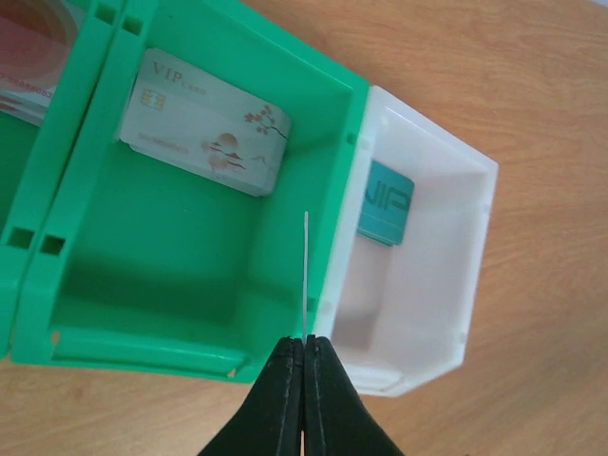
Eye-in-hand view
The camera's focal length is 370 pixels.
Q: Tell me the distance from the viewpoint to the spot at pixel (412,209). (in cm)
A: around 30.4 centimetres
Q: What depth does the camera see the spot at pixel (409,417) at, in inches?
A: around 12.9 inches
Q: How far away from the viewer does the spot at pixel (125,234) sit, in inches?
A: around 8.4 inches
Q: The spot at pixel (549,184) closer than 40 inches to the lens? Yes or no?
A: yes
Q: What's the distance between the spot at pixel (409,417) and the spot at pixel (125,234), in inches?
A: around 11.1 inches
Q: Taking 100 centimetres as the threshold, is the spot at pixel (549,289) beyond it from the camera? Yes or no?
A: no
